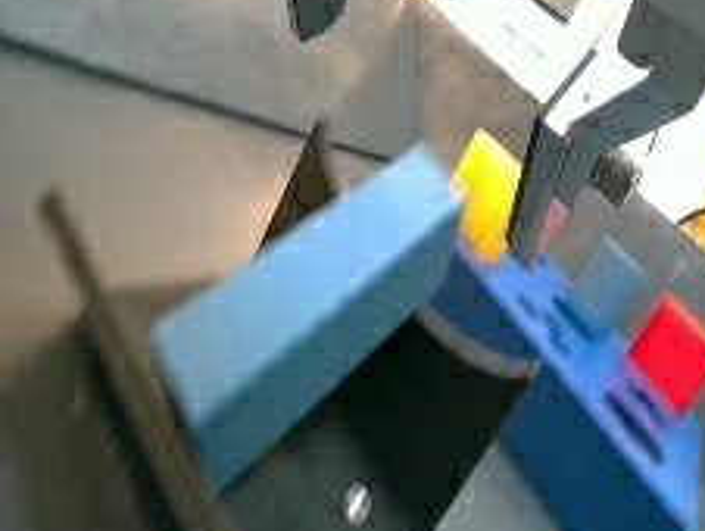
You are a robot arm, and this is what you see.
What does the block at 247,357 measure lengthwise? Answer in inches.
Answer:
approx. 3.8 inches
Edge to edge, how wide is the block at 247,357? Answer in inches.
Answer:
approx. 1.8 inches
